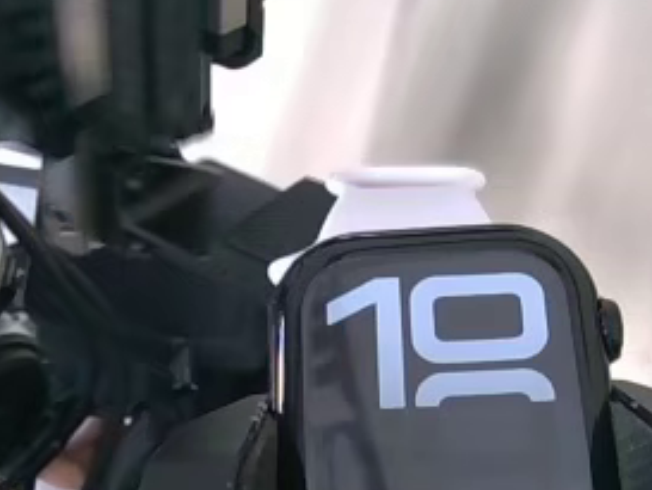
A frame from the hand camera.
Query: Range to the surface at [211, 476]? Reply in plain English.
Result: The depth of the surface at [211, 476] is 7.7cm.
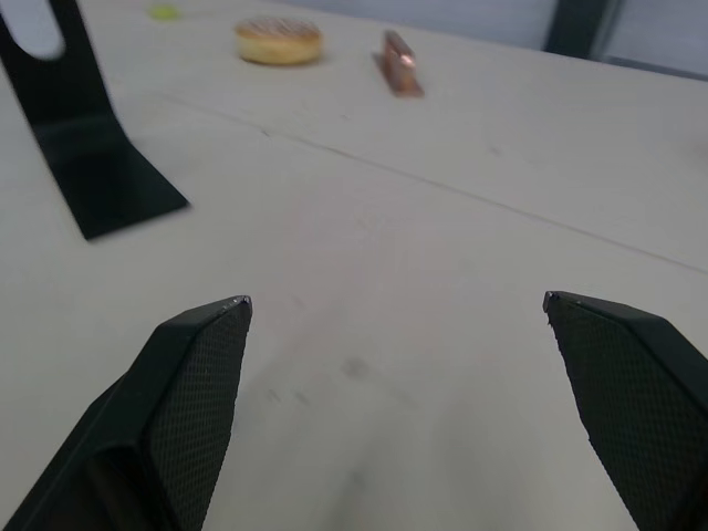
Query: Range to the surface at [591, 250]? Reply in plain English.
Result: The depth of the surface at [591, 250] is 22.7cm.
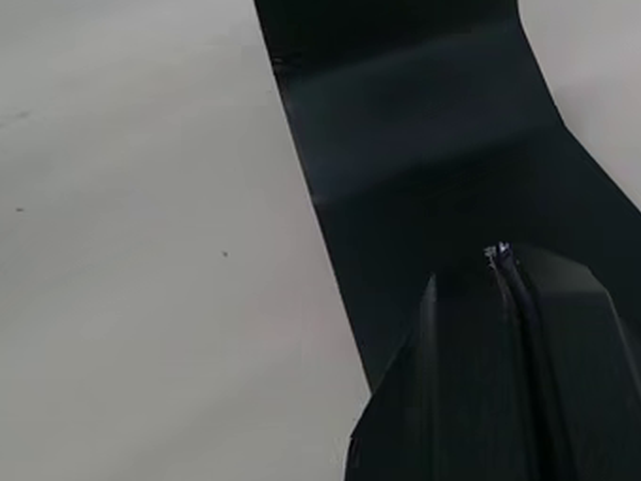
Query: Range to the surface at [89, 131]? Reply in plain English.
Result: The depth of the surface at [89, 131] is 18.0cm.
